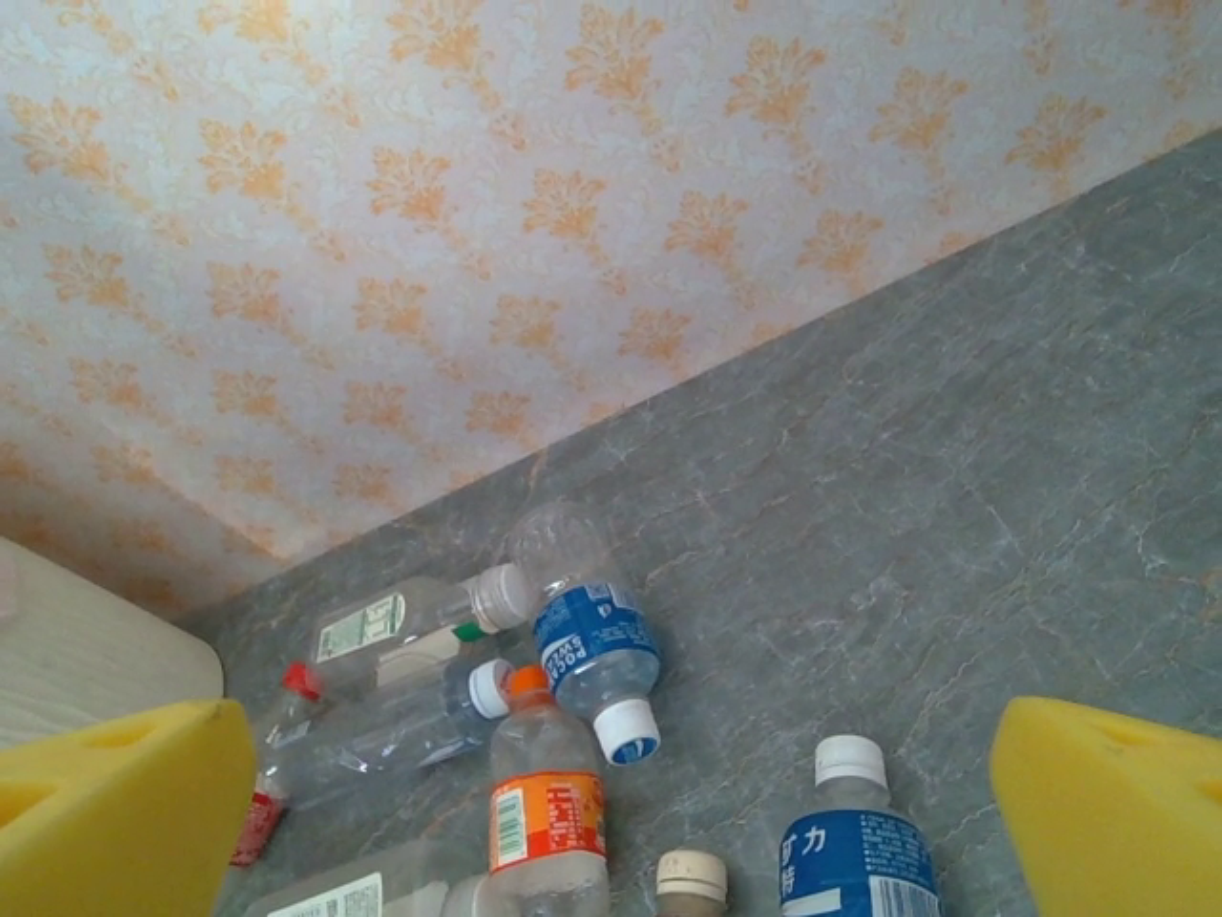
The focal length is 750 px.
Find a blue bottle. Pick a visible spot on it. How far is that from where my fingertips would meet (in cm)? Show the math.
Where the fingertips would meet: at (621, 733), depth ~ 9.3 cm
Blue bottle: at (596, 644), depth ~ 39.3 cm
Forward = object depth - fingertip depth = 39.3 - 9.3 = 30.0 cm
Right of the fingertips ~ -1.2 cm
Down from the fingertips ~ 6.6 cm
Straight-line distance = sqrt(forward**2 + right**2 + down**2) = sqrt(30.0**2 + (-1.2)**2 + 6.6**2) = 30.7 cm
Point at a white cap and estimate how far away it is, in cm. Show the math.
Position in the image: (625, 726)
Edges: (617, 704), (637, 758)
Span in pixels = sqrt((637 - 617)**2 + (758 - 704)**2) = 58 px
True span ~ 2.9 cm
Distance from the camera = focal length * true span / span in pixels = 750 * 2.9 / 58 = 37.5 cm
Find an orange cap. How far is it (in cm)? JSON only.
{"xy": [527, 679], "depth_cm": 43.3}
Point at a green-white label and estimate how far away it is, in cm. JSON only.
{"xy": [375, 621], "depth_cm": 49.5}
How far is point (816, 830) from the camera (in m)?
0.295
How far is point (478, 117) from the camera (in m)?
0.426
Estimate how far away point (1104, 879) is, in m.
0.074
